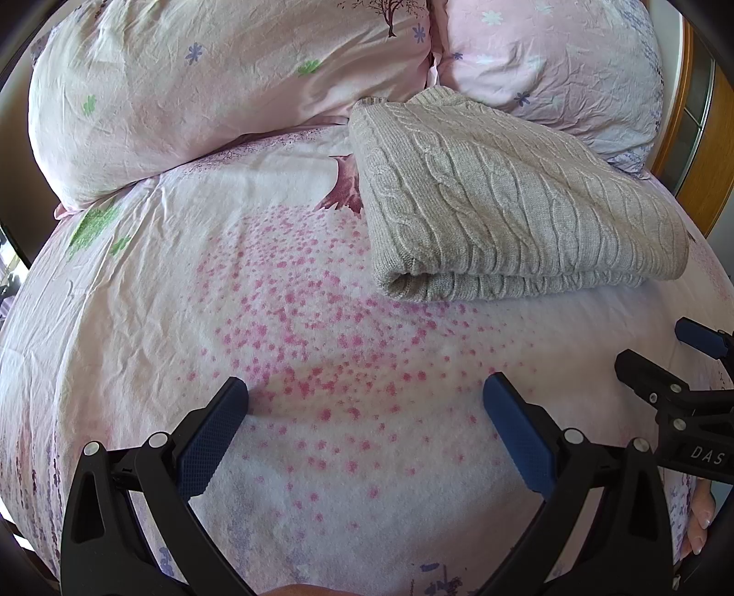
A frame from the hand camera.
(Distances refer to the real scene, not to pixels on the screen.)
The distance from pixel <223, 470> to pixel <383, 439> is seventy-four millimetres.
The distance from pixel <278, 179> to pixel <366, 360> is one hundred seventy-five millimetres.
The distance from pixel <534, 389> to pixel <281, 461> is one hundred twenty-seven millimetres.
